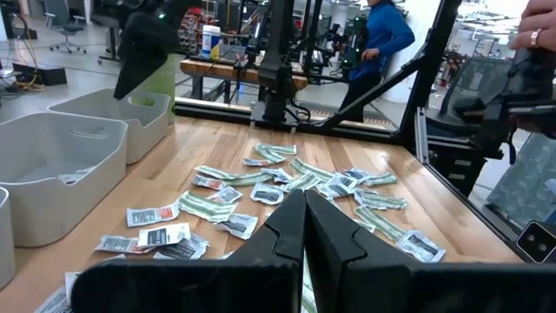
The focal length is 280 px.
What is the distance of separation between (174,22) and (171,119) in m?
0.26

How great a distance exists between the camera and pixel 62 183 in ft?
0.93

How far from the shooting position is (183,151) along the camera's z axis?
1.807ft

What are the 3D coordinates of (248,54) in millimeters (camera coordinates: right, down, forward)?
(-200, -658, 1766)

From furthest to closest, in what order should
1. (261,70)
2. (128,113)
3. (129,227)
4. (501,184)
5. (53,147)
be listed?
(501,184) → (261,70) → (128,113) → (53,147) → (129,227)

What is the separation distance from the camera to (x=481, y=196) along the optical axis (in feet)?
8.87

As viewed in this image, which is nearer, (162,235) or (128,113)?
(162,235)

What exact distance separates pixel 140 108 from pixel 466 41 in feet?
11.39

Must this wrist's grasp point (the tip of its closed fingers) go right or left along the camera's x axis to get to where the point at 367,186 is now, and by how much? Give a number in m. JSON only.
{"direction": "right", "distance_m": 0.152}

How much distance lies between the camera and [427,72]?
694 mm

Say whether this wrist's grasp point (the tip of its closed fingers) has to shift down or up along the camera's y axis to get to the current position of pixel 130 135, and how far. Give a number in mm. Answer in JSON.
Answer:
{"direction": "up", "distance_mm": 57}

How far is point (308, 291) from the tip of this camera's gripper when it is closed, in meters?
0.21

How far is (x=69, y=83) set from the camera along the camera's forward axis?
3565 mm

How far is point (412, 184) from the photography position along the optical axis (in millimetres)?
559

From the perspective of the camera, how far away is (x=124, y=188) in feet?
1.34

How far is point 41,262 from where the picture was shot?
0.904ft

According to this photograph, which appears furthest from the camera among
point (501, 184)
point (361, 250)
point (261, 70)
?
point (501, 184)

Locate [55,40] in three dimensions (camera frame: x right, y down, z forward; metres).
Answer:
(-3.612, -1.906, 4.472)

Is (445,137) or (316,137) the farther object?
(445,137)

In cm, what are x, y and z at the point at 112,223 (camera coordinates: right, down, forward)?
(-20.3, 7.9, 33.9)

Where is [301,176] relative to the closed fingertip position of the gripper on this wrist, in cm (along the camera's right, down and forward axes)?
(3.0, 1.4, 40.7)

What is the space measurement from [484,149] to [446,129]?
0.389 ft

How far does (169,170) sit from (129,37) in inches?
8.25

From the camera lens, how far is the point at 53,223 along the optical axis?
0.955ft

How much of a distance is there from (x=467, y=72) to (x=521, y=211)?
1.43 meters

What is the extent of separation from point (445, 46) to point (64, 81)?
4.36 meters
